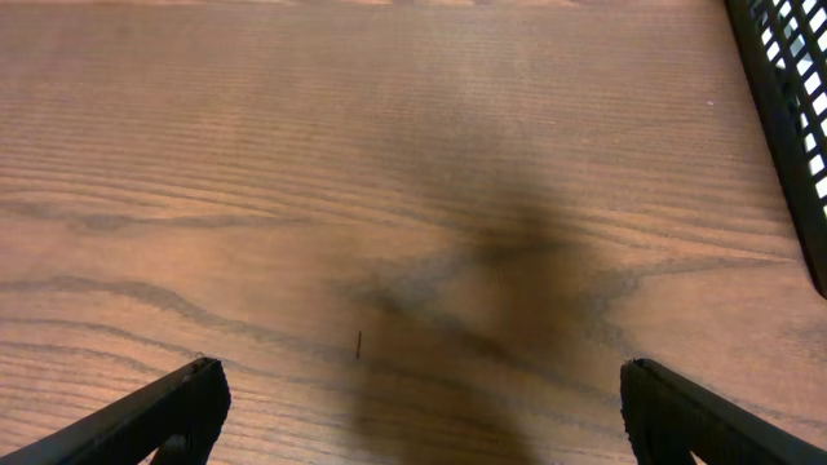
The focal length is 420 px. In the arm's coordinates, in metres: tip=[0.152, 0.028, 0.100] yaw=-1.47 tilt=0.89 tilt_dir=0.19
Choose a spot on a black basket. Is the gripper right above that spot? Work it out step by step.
Black basket: at (779, 26)
Spot straight below the gripper: (438, 402)
Error right in the picture ~ 0.190 m
Error up in the picture ~ 0.191 m
Picture right, in the arm's axes = (cos(yaw), sin(yaw)) = (cos(-1.47), sin(-1.47)) = (0.101, -0.995)
Picture up, in the arm's axes = (-sin(yaw), cos(yaw)) = (0.995, 0.101)
Move = error right * picture right + error up * picture up = 0.190 * (0.101, -0.995) + 0.191 * (0.995, 0.101) = (0.209, -0.170) m
Target = tip + move = (0.152, 0.028) + (0.209, -0.170) = (0.361, -0.142) m
Distance to move = sqrt(0.209**2 + (-0.170)**2) = 0.269 m
Lined up (within 0.02 m)? 0.269 >= 0.02, so no
